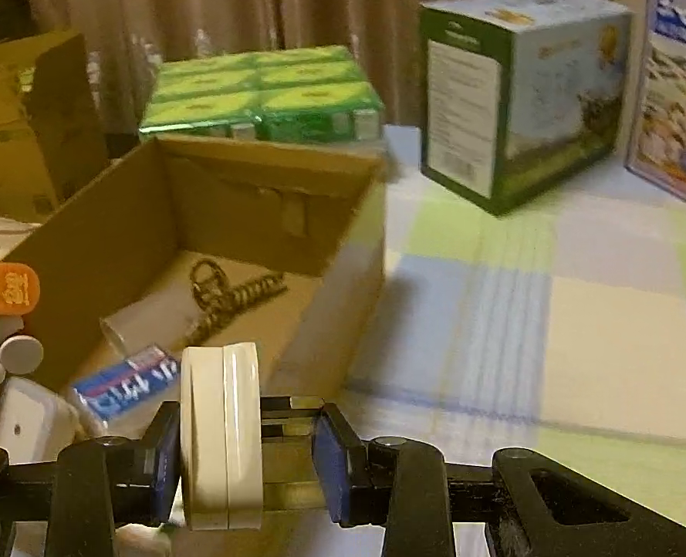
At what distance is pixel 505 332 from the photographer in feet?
1.538

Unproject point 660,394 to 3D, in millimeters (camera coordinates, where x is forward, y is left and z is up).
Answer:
(407, -258, -90)

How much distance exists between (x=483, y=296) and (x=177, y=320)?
0.865ft

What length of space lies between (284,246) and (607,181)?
423 mm

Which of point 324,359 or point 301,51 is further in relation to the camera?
point 301,51

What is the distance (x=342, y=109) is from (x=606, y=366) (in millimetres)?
366

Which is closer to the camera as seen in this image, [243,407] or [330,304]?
[243,407]

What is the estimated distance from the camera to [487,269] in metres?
0.533

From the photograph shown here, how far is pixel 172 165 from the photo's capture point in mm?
498

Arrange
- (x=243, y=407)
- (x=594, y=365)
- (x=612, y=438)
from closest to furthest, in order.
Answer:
1. (x=243, y=407)
2. (x=612, y=438)
3. (x=594, y=365)

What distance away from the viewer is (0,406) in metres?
0.342

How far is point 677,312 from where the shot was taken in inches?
18.81

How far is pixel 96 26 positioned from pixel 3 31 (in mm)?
344

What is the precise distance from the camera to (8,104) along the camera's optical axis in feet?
3.391

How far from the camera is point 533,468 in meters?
0.085

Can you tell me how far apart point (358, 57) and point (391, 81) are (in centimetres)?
12.9

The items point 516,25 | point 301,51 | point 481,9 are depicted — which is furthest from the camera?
point 301,51

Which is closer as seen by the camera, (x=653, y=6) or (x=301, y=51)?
(x=653, y=6)

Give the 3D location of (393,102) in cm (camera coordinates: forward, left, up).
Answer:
(160.8, -15.4, 50.0)

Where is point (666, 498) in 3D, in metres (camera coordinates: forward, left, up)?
(0.335, -0.230, -0.149)

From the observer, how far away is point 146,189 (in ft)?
1.601

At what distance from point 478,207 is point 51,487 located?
586mm

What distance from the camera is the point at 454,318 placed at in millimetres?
485
